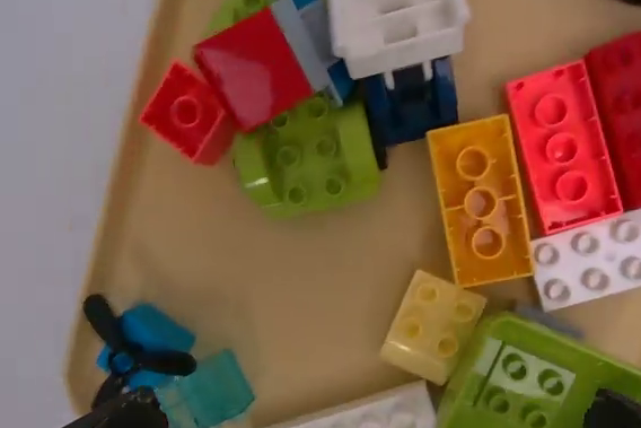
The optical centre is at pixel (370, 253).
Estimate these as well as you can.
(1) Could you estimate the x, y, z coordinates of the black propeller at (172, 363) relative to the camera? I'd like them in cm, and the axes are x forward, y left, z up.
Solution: (20.0, 9.1, -5.0)
